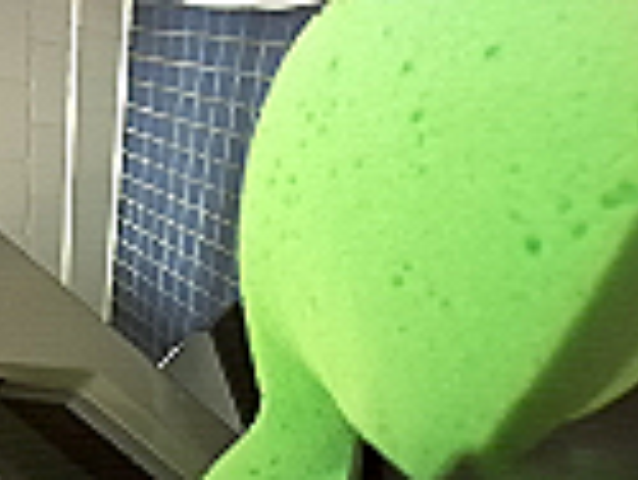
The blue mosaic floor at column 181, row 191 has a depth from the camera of 90.3 cm.
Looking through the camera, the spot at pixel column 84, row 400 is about 20.8 cm away.
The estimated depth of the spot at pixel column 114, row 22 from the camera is 96.1 cm.
